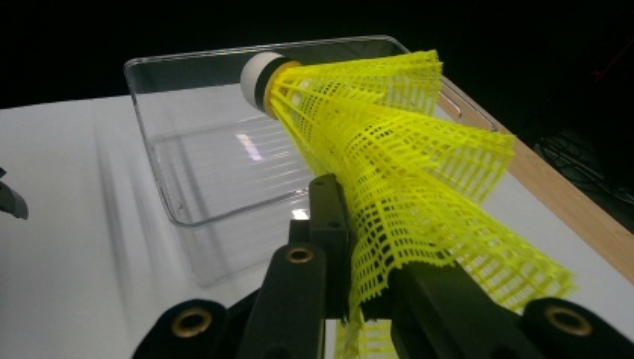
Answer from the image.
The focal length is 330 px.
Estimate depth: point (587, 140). 63.0in
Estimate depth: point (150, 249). 9.0in
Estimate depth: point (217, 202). 10.4in
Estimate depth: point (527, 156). 16.4in
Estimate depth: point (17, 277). 7.9in
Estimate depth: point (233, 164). 11.5in
